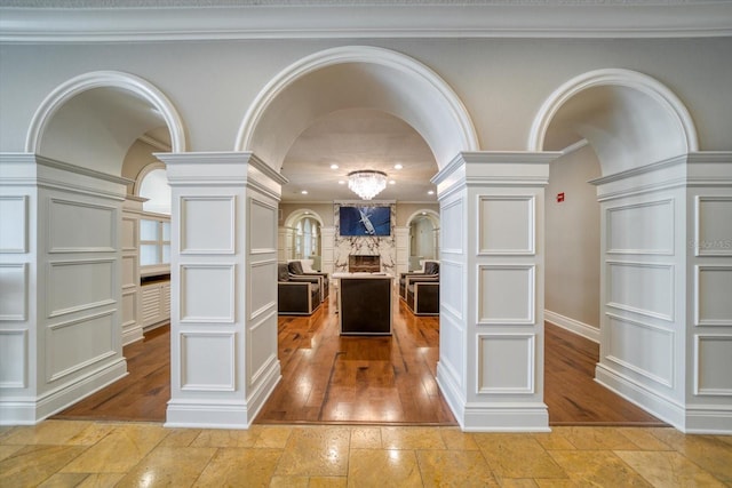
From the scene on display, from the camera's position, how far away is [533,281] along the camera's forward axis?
7.27 feet

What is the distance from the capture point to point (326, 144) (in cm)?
466

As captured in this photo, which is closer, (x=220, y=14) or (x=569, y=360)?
(x=220, y=14)

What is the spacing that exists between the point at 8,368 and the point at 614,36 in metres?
5.22

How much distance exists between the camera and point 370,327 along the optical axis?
466 cm

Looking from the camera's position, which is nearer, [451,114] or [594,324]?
[451,114]

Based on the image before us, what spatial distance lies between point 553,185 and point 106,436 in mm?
6311

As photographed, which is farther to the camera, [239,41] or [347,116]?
[347,116]

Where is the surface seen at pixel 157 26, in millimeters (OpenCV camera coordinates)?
(-1578, -1643, 2271)

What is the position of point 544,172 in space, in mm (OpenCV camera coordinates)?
(1322, -532, 2219)

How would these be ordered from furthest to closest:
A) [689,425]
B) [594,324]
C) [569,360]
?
[594,324]
[569,360]
[689,425]

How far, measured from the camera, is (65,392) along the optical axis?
2463 millimetres

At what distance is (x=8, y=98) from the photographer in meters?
2.29

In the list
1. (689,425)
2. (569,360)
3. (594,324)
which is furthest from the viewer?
(594,324)

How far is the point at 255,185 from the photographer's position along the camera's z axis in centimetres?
239

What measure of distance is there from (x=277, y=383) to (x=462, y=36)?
11.1ft

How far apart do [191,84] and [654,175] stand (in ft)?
12.1

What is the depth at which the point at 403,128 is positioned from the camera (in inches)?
158

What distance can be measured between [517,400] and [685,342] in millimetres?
1303

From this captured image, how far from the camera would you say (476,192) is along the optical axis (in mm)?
2229

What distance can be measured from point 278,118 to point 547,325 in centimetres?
512

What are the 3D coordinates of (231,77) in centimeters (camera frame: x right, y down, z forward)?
(-103, -128, 230)

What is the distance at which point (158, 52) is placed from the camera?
2.31 metres
